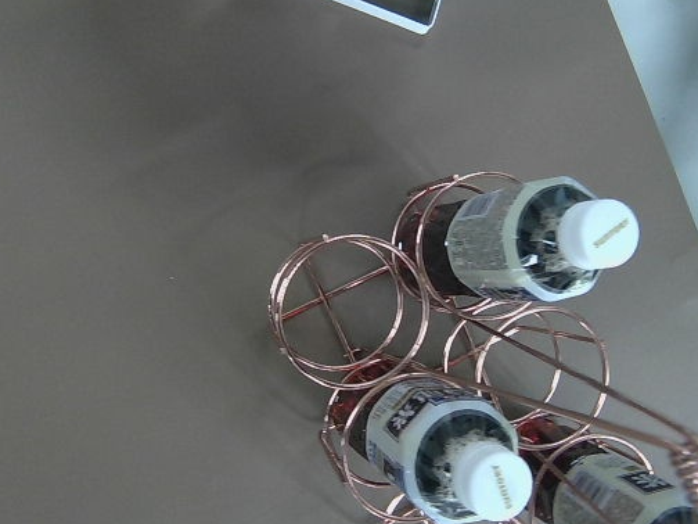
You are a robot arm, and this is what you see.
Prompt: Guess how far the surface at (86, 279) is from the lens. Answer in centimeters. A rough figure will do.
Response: Roughly 45 centimeters.

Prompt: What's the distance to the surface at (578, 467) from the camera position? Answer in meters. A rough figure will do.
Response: It's about 0.44 meters away.

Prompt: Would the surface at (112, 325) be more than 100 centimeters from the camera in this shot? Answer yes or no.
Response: No.

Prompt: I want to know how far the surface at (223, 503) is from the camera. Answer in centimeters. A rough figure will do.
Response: Roughly 47 centimeters.

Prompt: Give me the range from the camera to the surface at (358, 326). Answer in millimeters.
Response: I'd say 485 millimeters.

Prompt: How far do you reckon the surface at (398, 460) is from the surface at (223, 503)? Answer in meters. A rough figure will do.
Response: Close to 0.19 meters.

